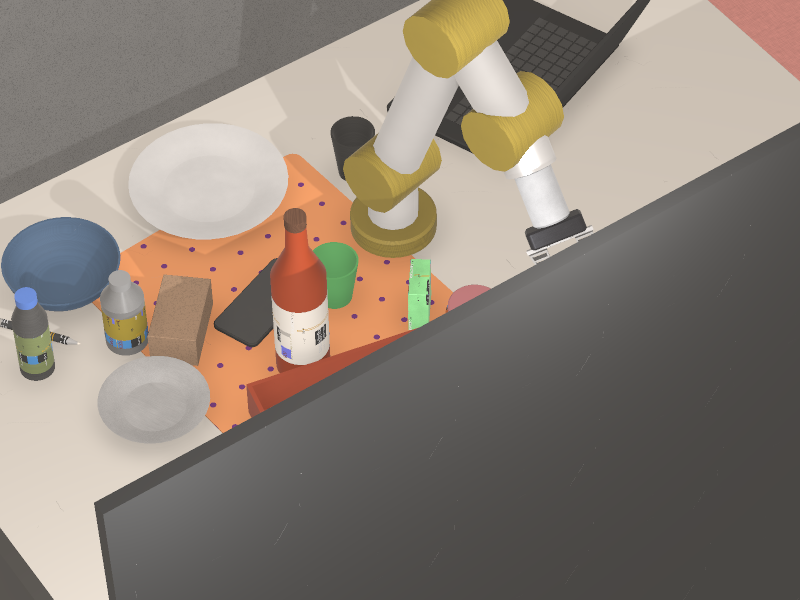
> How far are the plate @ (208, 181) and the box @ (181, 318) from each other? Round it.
32 centimetres.
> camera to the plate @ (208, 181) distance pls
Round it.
413 centimetres.
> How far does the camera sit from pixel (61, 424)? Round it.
384 centimetres.
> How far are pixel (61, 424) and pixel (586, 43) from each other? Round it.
105 centimetres.
